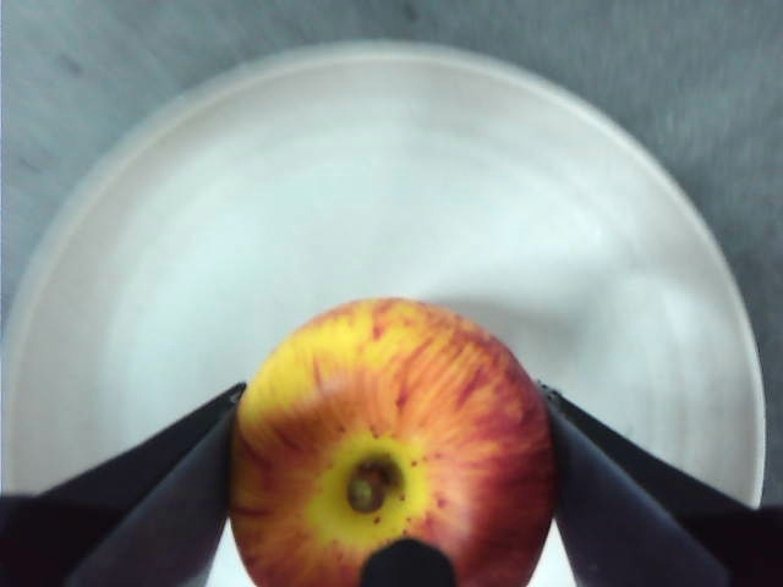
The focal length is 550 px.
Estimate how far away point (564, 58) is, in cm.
17.4
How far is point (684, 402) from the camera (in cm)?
15.6
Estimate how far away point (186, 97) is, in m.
0.188
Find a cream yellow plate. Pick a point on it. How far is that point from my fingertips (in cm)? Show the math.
Where the fingertips would meet: pixel (400, 398), depth ≈ 13.4 cm
Cream yellow plate: pixel (368, 182), depth ≈ 17.3 cm
Forward = object depth - fingertip depth = 17.3 - 13.4 = 3.9 cm
Right of the fingertips ≈ -1.0 cm
Down from the fingertips ≈ -6.0 cm
Total distance = √(forward² + right² + down²) = √(3.9² + (-1.0)² + (-6.0)²) = 7.2 cm
